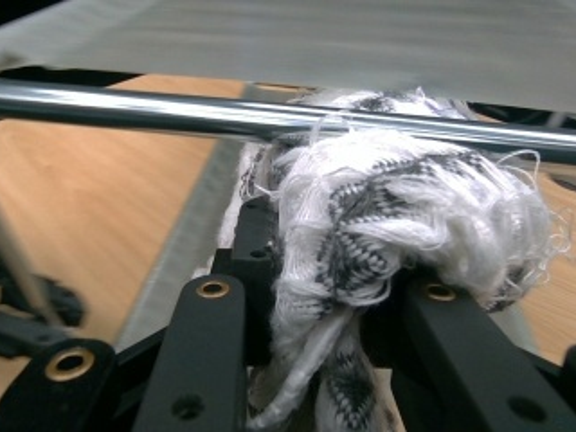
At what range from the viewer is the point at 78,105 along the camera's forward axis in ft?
0.27

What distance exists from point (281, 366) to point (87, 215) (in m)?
0.31

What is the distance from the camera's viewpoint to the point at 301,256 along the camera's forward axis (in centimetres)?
7.6

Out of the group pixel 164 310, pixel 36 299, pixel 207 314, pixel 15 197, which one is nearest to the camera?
pixel 207 314

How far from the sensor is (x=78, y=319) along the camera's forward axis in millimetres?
176

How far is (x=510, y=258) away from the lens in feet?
0.26

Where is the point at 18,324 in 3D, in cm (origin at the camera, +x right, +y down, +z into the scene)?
(-11.2, 4.5, 15.7)

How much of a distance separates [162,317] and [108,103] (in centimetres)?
21.2

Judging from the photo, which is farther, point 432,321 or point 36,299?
point 36,299

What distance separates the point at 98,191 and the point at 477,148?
35.7 cm

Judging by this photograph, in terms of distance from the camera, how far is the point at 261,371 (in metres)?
0.08

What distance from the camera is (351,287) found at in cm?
7.4

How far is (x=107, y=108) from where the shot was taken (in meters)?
0.08

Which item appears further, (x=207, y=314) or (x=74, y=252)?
(x=74, y=252)

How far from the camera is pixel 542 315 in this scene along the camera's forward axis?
0.29 meters

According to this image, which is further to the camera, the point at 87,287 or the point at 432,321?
the point at 87,287

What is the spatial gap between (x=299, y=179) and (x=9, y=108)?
7.1cm

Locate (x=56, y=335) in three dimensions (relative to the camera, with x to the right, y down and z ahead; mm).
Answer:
(-98, 51, 161)

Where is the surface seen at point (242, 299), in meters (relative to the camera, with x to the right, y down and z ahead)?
(-0.008, 0.015, 0.070)

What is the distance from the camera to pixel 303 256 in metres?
0.08

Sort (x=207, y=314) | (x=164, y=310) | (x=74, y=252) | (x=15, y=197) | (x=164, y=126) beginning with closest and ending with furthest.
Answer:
(x=207, y=314)
(x=164, y=126)
(x=164, y=310)
(x=74, y=252)
(x=15, y=197)
